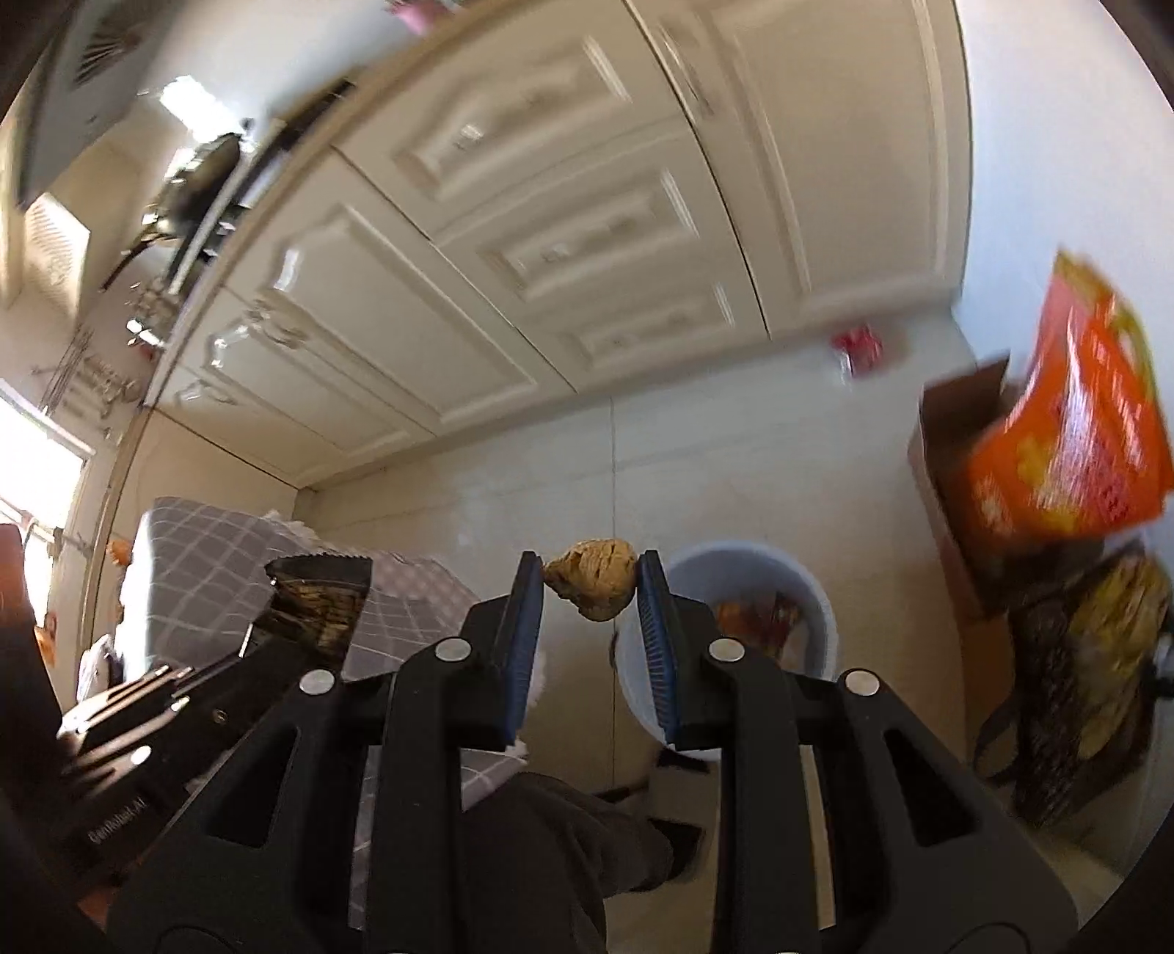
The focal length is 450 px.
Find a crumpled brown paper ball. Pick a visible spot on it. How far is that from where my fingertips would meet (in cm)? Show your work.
Where the fingertips would meet: at (593, 578), depth ≈ 12.9 cm
Crumpled brown paper ball: at (593, 578), depth ≈ 11.8 cm
Forward = object depth - fingertip depth = 11.8 - 12.9 = -1.1 cm
Right of the fingertips ≈ 0.0 cm
Down from the fingertips ≈ -0.3 cm
Total distance = sqrt(forward^2 + right^2 + down^2) = sqrt((-1.1)^2 + 0.0^2 + (-0.3)^2) = 1.1 cm
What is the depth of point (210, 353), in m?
0.767
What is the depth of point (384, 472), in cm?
132.0
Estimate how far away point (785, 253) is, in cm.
60.3
